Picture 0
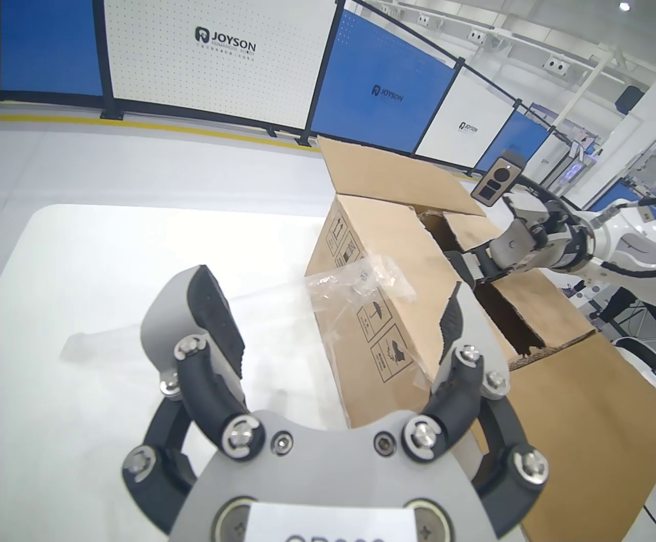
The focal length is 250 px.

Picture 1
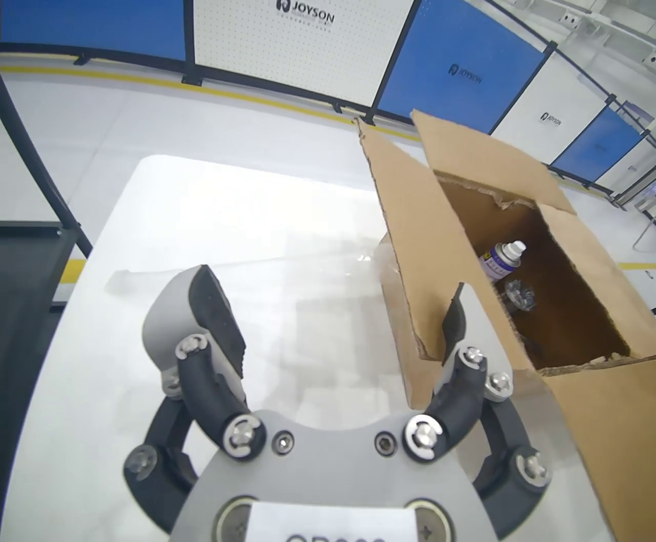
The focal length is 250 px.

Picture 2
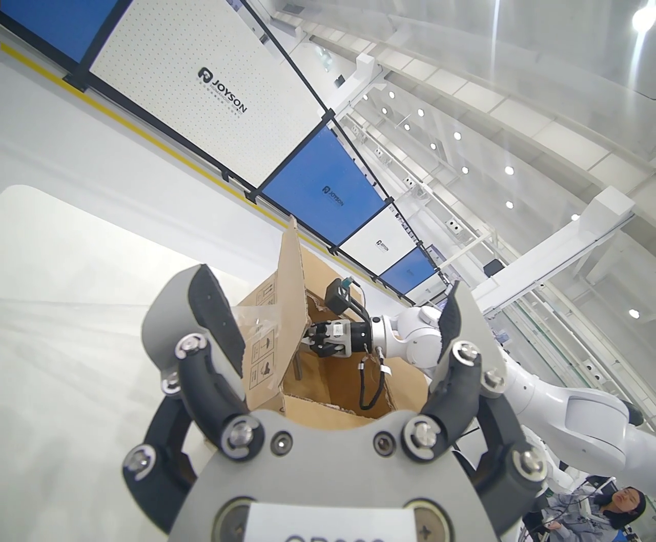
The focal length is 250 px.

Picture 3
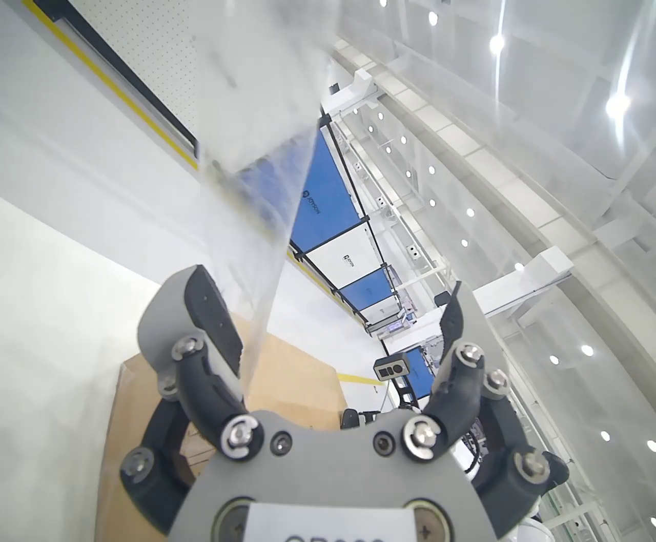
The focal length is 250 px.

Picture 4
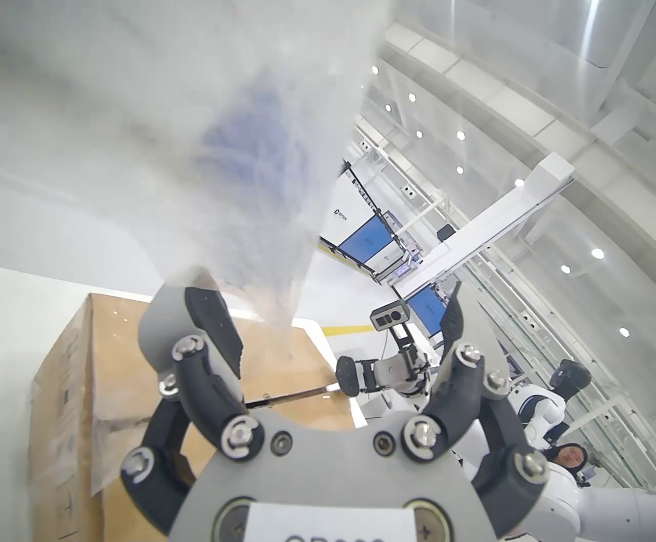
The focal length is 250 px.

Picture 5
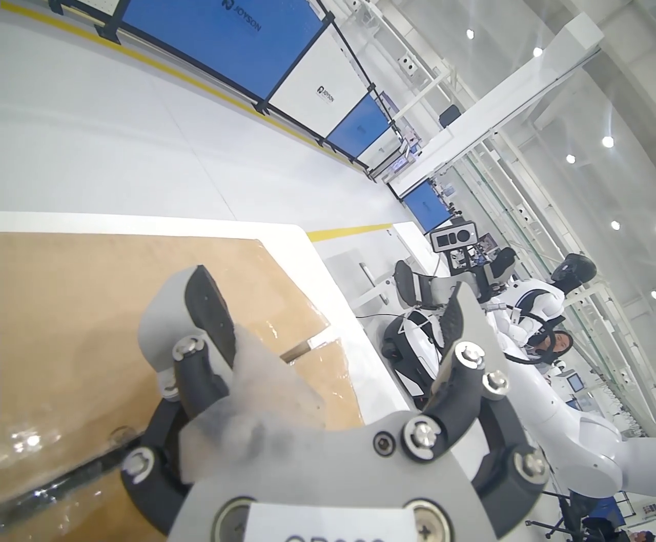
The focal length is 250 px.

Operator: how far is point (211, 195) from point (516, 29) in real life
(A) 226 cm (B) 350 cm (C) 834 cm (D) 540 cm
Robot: (C)
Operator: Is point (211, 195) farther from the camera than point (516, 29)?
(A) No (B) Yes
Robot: (A)
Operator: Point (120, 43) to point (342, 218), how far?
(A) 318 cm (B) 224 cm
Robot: (B)
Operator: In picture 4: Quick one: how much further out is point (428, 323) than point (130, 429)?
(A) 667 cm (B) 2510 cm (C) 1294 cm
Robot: (A)
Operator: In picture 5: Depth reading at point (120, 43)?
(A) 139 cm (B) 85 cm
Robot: (A)
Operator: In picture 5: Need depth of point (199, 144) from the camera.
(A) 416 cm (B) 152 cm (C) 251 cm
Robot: (B)
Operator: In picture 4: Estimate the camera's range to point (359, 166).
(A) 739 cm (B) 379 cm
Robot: (A)
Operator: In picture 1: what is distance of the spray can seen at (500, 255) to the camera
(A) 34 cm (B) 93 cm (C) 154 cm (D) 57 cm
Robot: (A)
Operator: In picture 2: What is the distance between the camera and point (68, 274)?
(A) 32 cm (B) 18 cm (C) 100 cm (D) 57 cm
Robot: (A)
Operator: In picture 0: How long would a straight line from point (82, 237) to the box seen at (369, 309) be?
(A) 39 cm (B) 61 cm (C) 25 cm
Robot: (A)
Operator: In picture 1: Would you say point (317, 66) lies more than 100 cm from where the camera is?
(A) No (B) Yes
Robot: (B)
